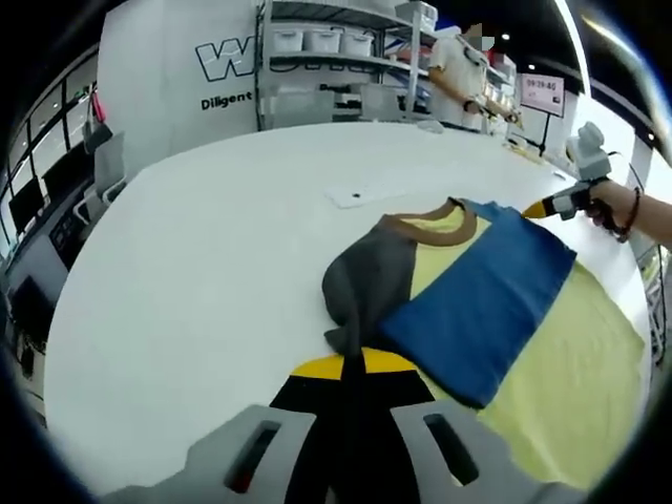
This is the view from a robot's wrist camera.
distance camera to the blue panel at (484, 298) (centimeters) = 14.0
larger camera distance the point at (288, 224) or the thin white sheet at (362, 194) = thin white sheet at (362, 194)
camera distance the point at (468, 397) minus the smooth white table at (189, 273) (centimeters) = -7.8
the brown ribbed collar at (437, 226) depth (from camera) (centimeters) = 21.4
